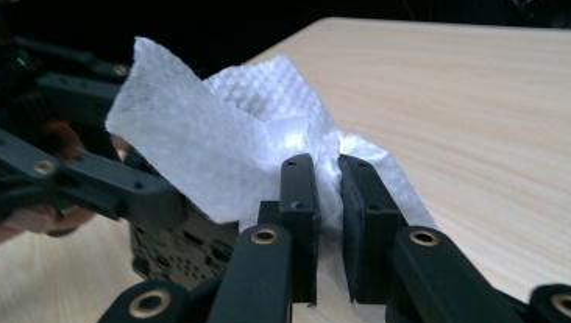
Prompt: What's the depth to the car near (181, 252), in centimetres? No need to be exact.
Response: 15 centimetres

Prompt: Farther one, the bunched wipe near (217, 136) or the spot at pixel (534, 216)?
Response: the spot at pixel (534, 216)

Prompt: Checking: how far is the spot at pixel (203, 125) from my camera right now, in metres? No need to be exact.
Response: 0.09 metres

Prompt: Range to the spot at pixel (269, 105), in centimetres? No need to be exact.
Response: 13 centimetres

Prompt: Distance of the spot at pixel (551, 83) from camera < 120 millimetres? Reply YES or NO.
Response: NO

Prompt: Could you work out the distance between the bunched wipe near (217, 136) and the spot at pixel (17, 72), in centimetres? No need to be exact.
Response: 12 centimetres

